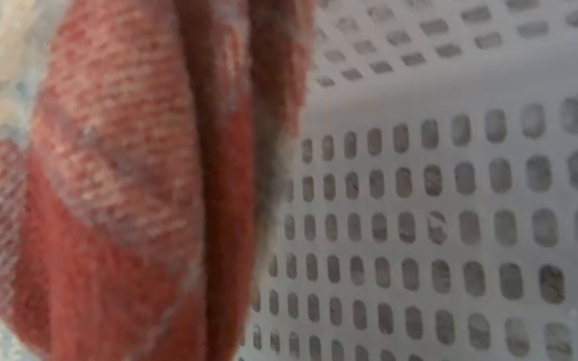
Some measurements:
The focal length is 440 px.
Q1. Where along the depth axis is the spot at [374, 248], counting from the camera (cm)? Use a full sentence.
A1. The spot at [374, 248] appears at a camera distance of 20.3 centimeters.

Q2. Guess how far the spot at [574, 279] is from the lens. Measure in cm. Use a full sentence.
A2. The camera is separated from the spot at [574, 279] by 17.1 centimeters.

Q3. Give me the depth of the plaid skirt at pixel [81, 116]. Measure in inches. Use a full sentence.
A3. The z-distance from the camera to the plaid skirt at pixel [81, 116] is 2.0 inches.

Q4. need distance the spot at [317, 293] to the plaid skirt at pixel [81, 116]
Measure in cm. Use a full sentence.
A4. The 3D distance between the spot at [317, 293] and the plaid skirt at pixel [81, 116] comes to 17.9 centimeters.

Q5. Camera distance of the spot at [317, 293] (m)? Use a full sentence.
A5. The camera is separated from the spot at [317, 293] by 0.217 meters.

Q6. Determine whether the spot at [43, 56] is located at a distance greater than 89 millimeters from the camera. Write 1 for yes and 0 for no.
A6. 0

